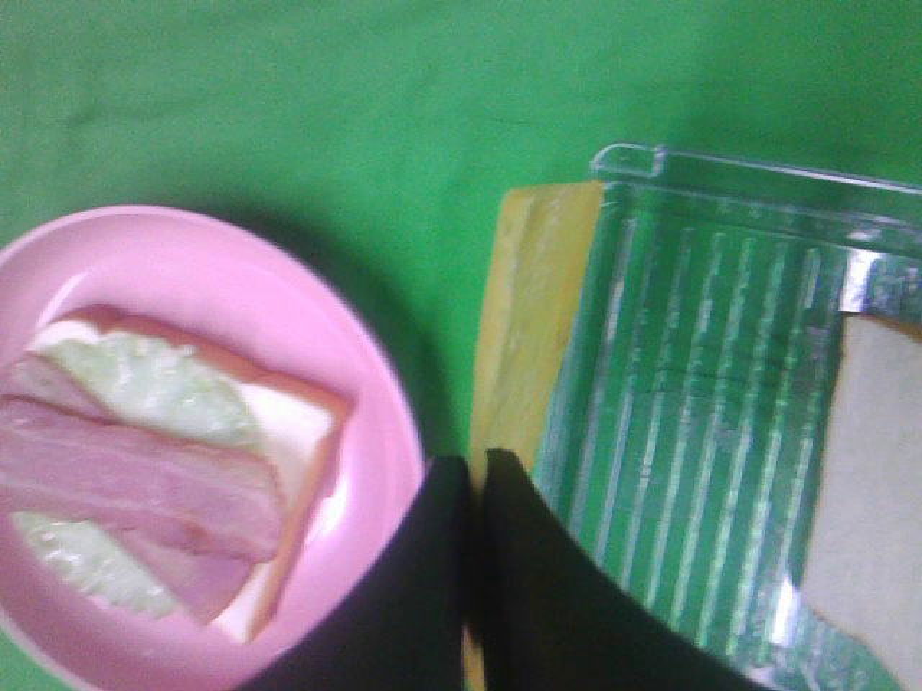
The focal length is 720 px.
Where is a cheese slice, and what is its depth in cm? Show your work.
Position in the image: (862, 569)
Opposite edges: (861, 317), (861, 639)
Apparent size = 639 − 317 = 322 px
True size ≈ 10.6 cm
Distance from the camera = focal length × true size / apparent size = 720 × 10.6 / 322 = 23.7 cm
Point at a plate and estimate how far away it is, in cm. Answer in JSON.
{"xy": [188, 269], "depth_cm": 29.5}
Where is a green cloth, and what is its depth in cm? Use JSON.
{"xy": [360, 130], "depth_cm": 28.5}
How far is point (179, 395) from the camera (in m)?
0.280
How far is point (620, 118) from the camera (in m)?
0.270
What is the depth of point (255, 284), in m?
0.291
